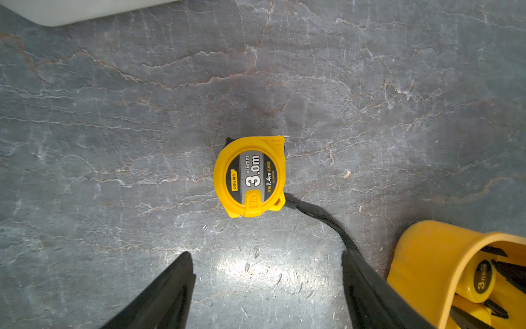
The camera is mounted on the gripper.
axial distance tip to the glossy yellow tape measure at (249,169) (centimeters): 6
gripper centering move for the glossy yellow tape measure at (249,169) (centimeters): 1 left; 2 up
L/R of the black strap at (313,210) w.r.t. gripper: right
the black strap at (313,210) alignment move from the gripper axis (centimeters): 5 right; 4 down
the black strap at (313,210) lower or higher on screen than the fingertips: higher
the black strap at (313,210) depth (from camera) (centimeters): 19
